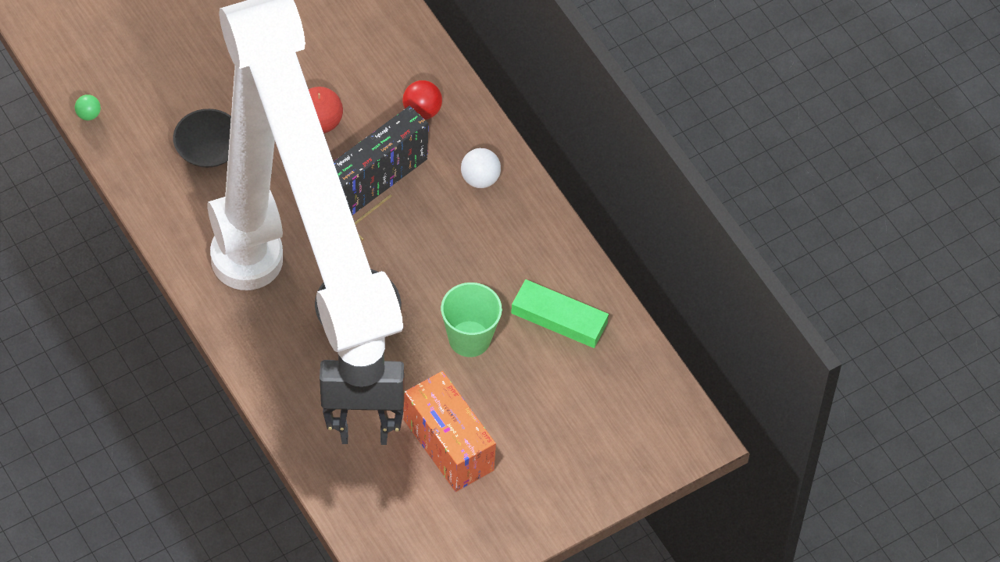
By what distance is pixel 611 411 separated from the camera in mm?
4672

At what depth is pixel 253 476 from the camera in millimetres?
5530

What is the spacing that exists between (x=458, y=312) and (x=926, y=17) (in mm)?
1650

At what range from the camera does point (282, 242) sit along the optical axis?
4793 millimetres

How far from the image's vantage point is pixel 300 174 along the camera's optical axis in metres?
4.085

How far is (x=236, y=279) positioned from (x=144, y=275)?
1022 millimetres

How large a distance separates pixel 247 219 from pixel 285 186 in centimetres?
24.4

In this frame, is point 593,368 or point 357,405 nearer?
point 357,405

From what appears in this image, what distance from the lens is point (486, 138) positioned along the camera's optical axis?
4896mm

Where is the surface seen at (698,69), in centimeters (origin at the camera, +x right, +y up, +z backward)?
(34.8, 37.1, -597.8)

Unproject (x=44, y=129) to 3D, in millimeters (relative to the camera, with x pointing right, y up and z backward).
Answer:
(-783, 261, -5862)

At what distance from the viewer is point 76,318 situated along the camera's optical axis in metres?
5.671

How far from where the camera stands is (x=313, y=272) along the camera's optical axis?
15.646 ft

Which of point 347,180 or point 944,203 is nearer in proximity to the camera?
point 347,180

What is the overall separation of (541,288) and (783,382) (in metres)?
0.359

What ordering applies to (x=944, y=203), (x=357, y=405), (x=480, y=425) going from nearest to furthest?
(x=357, y=405), (x=480, y=425), (x=944, y=203)

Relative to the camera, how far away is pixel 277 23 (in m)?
4.085

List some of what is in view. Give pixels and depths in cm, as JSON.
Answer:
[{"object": "box", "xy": [383, 158], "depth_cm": 476.6}]
